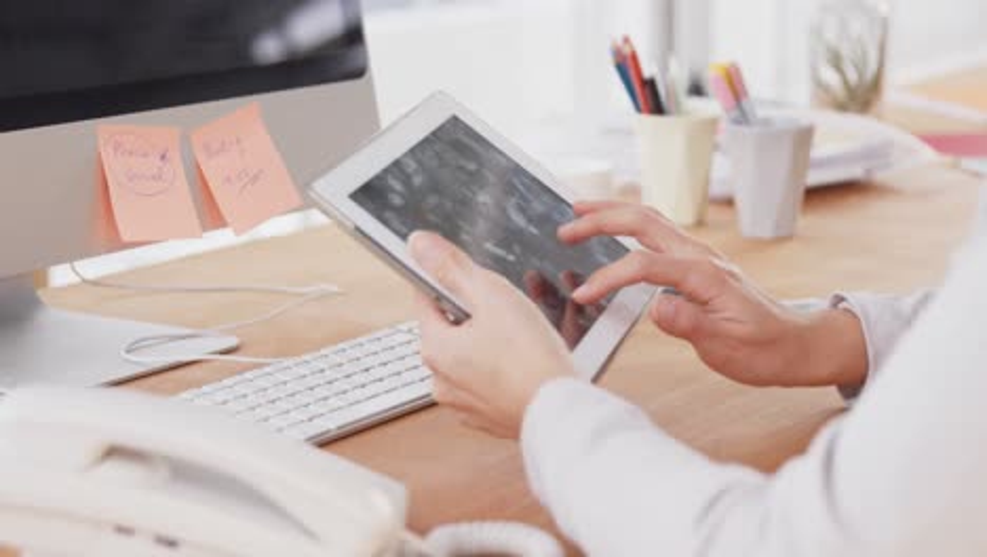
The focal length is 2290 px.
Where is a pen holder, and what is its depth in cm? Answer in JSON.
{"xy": [768, 174], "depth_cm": 208.4}
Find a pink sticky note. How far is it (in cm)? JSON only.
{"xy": [243, 169], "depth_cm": 176.0}
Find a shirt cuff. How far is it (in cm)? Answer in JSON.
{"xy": [564, 429], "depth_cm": 131.9}
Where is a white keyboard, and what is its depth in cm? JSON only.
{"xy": [330, 387], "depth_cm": 157.9}
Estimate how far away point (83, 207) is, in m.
1.68
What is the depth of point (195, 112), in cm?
173.9
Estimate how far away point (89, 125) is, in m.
1.67
